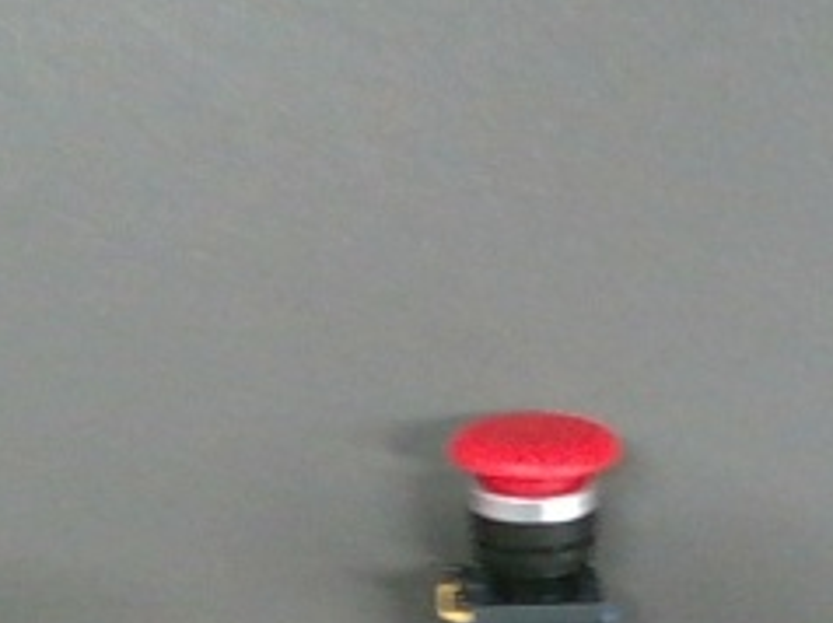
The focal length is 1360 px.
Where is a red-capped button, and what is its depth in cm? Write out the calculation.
Position in the image: (523, 456)
Edge pixels: (453, 456), (621, 456)
Size in the image = 621 - 453 = 168 px
Actual size ~ 3.7 cm
Distance from the camera = focal length * actual size / size in the image = 1360 * 3.7 / 168 = 30.0 cm
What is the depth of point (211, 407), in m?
0.32
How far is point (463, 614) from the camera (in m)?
0.32
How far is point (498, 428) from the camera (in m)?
0.31
